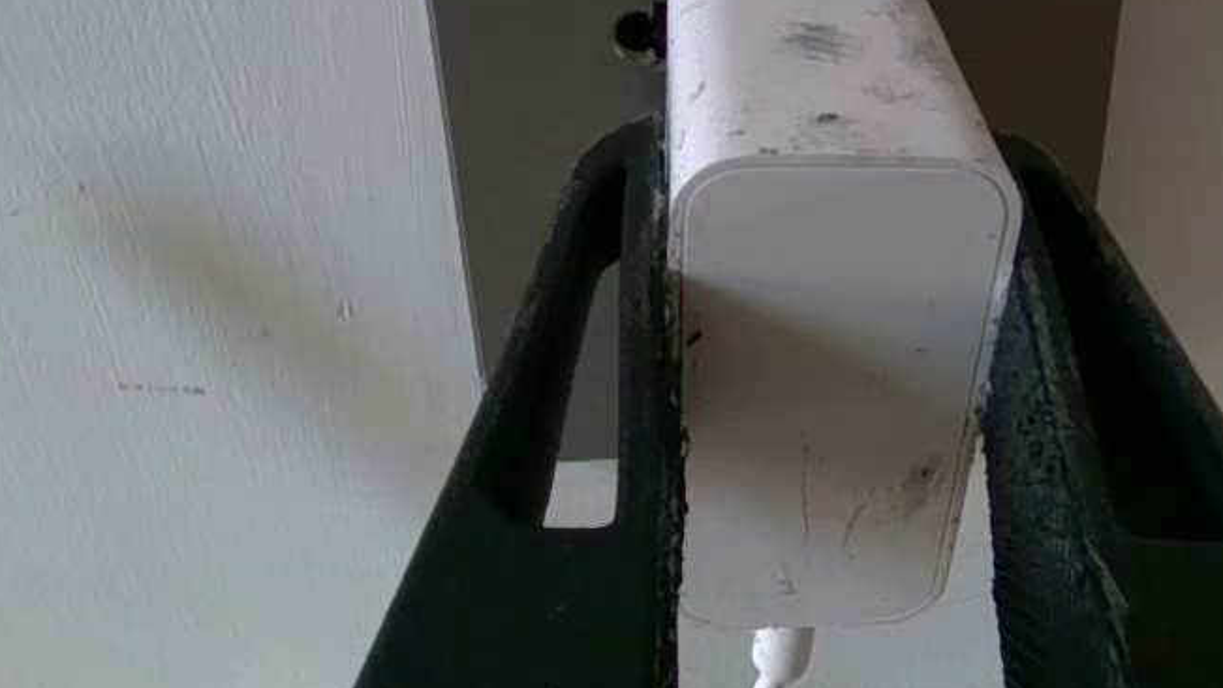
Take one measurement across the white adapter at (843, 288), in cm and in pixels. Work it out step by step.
Real span ≈ 2.8 cm
Endpoints: (677, 291), (1008, 286)
Apparent span = √((1008 − 677)² + (291 − 286)²) = 331 px
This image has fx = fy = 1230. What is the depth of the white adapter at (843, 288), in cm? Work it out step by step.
Depth = focal length × real span / apparent span = 1230 × 2.8 / 331 = 10.4 cm
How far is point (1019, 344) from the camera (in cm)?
10.1
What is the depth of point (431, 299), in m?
0.180
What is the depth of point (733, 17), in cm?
12.0
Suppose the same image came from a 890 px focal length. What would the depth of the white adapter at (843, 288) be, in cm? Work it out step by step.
Depth = focal length × real span / apparent span = 890 × 2.8 / 331 = 7.5 cm
